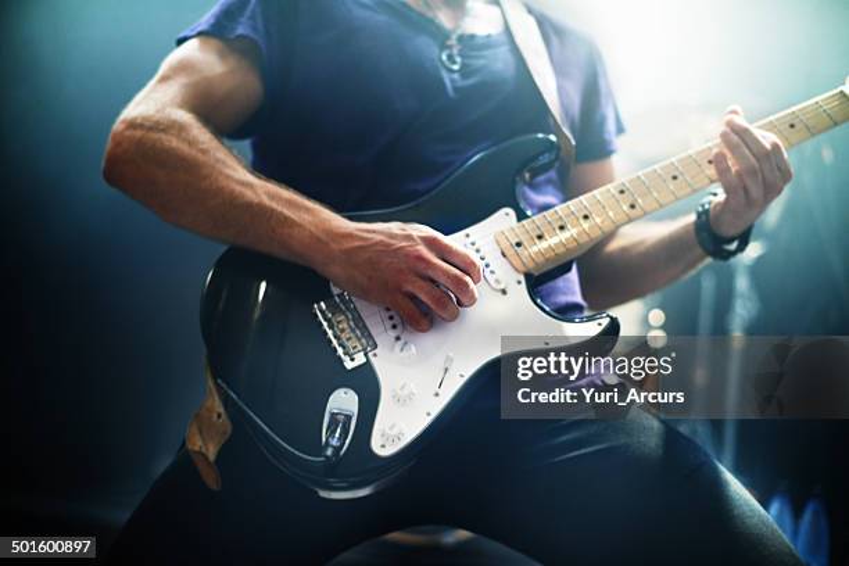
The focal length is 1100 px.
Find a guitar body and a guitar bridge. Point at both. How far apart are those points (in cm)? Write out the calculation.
Guitar body: pixel (364, 347), depth ≈ 110.1 cm
Guitar bridge: pixel (346, 329), depth ≈ 110.5 cm
Offset in the image plane ≈ 2.6 cm
Depth offset = 110.5 − 110.1 = 0.4 cm
Total distance = √(offset in the image plane² + depth offset²) = √(2.6² + 0.4²) = 2.6 cm
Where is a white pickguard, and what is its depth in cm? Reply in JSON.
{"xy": [451, 344], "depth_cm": 111.4}
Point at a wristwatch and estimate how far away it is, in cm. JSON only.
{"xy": [715, 239], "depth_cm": 128.2}
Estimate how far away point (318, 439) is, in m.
1.057
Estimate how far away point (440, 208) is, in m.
1.164
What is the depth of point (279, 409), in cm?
106.7
